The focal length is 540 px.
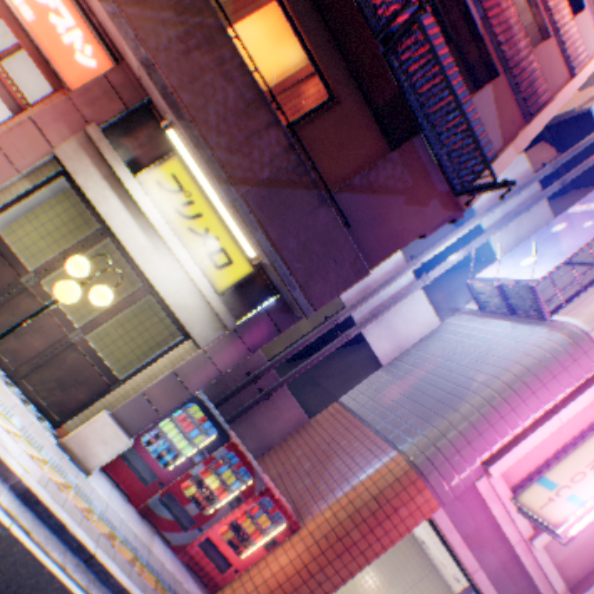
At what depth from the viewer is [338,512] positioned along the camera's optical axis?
9.77 metres

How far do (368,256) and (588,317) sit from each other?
561 centimetres

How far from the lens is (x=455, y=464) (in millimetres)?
9830

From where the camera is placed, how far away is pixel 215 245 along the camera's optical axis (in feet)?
28.6

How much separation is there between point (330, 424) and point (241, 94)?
8.30 m

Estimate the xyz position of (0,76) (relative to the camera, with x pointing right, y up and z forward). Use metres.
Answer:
(-4.26, 3.12, 8.63)

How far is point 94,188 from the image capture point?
27.2 ft

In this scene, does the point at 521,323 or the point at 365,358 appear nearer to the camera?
the point at 521,323

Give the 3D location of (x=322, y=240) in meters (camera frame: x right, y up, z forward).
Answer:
(0.40, 0.79, 8.14)

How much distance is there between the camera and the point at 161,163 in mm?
8503

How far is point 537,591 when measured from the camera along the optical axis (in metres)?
10.4

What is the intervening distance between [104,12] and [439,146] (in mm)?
4919

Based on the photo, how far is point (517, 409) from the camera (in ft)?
33.2

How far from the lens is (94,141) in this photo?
8199mm

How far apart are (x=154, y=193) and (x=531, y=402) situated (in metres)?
7.83

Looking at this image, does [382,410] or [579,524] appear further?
[382,410]

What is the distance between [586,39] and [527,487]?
12.5 m

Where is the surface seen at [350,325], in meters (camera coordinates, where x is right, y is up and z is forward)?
(1.80, -1.02, 17.52)

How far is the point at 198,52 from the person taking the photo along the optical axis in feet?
25.2

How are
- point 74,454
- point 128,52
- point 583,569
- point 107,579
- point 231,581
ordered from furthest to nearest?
point 583,569, point 231,581, point 74,454, point 128,52, point 107,579

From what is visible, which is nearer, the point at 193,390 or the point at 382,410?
the point at 193,390

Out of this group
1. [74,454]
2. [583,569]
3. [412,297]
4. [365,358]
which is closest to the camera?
[74,454]

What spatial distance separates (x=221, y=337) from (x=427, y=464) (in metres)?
4.65
